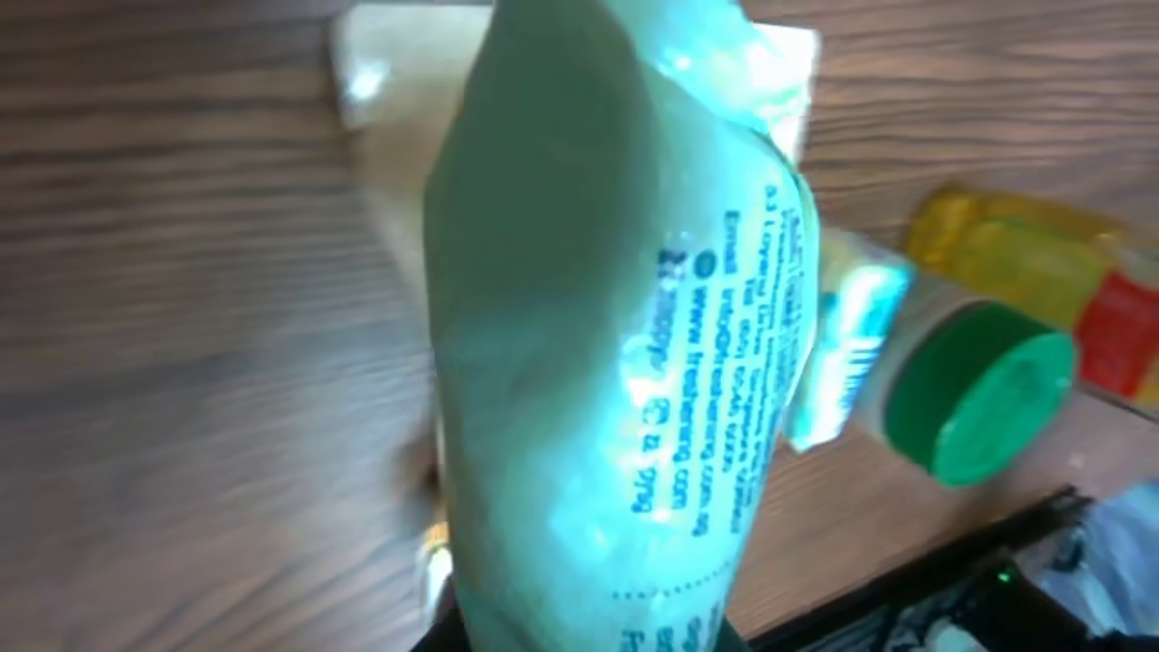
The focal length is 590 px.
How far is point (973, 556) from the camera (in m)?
0.460
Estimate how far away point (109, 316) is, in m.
0.151
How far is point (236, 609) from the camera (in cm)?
21.2
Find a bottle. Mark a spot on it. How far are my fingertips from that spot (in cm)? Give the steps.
Where the fingertips would meet: pixel (575, 535), depth ≈ 9.5 cm
Bottle: pixel (971, 377), depth ≈ 18.9 cm
Forward = object depth - fingertip depth = 18.9 - 9.5 = 9.4 cm
Right of the fingertips ≈ 12.7 cm
Down from the fingertips ≈ -1.7 cm
Straight-line distance = √(forward² + right² + down²) = √(9.4² + 12.7² + (-1.7)²) = 15.9 cm
